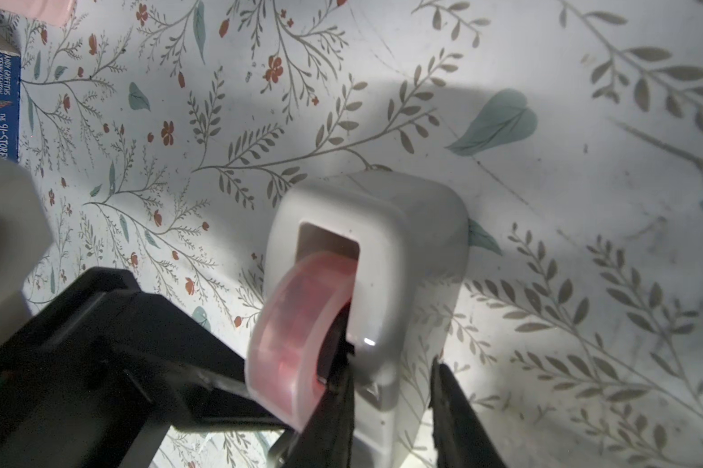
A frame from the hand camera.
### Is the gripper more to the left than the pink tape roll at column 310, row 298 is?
no

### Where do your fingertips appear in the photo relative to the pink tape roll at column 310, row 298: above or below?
below

